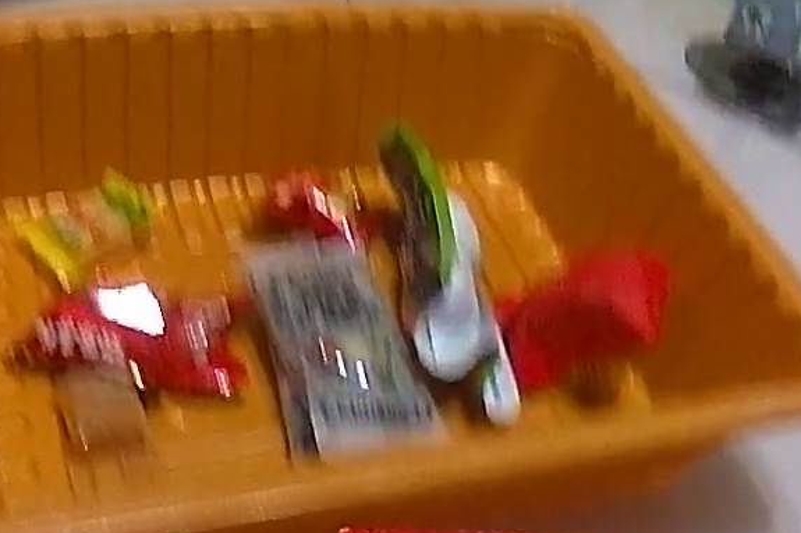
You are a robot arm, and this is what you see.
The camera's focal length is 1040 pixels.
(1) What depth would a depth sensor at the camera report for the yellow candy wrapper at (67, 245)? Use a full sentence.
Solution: The yellow candy wrapper at (67, 245) is at a depth of 13.2 inches.
